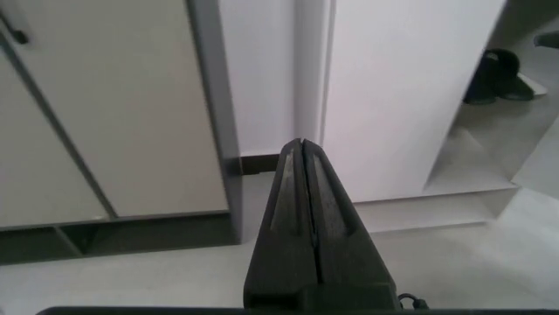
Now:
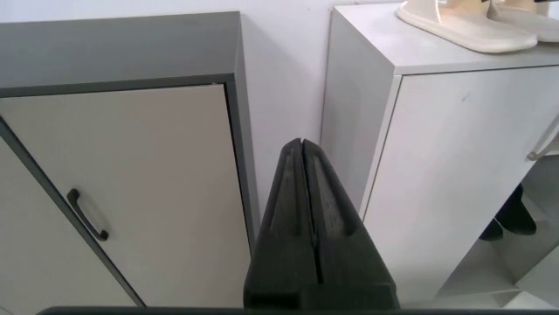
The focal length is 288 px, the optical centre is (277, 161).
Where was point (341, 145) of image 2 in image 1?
out of view
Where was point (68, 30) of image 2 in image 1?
out of view
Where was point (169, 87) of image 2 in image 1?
out of view
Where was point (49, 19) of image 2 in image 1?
out of view
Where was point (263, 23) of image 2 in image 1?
out of view
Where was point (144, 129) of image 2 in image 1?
out of view
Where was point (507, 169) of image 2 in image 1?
out of view
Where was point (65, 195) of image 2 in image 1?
out of view
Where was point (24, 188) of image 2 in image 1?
out of view
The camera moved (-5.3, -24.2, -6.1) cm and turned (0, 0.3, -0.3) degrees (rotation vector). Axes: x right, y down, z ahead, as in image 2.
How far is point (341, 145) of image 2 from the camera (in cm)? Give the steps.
Same point in image 1: out of view, so can't triangulate
Estimated depth ~ 41.4 cm
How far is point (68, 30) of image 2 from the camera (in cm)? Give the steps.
Same point in image 1: out of view, so can't triangulate
Estimated depth ~ 38.1 cm
